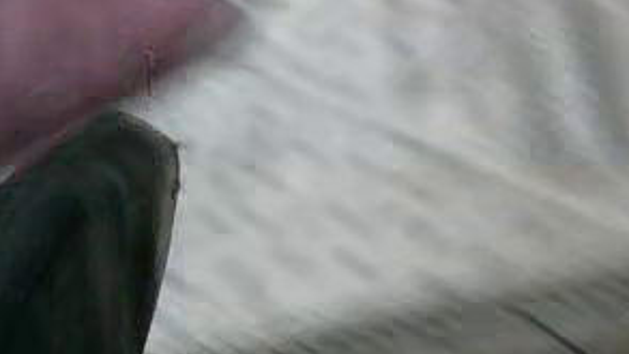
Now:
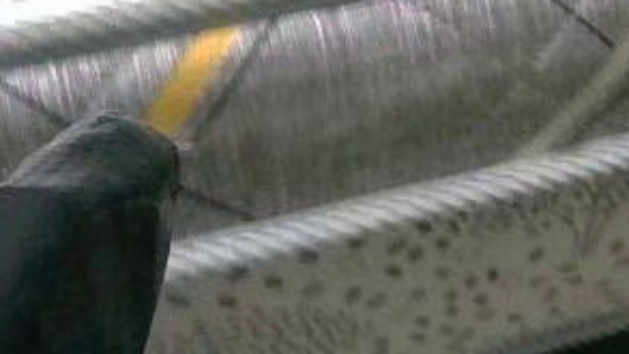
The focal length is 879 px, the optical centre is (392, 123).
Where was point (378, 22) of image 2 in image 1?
out of view
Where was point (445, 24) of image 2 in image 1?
out of view
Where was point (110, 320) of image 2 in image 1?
on the gripper
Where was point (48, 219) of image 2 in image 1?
on the gripper
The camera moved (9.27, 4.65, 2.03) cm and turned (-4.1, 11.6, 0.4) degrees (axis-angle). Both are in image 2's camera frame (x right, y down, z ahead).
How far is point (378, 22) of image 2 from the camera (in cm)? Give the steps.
Same point in image 1: out of view, so can't triangulate
Depth ≈ 25.0 cm
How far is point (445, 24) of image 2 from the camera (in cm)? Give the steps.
Same point in image 1: out of view, so can't triangulate
Depth ≈ 25.5 cm
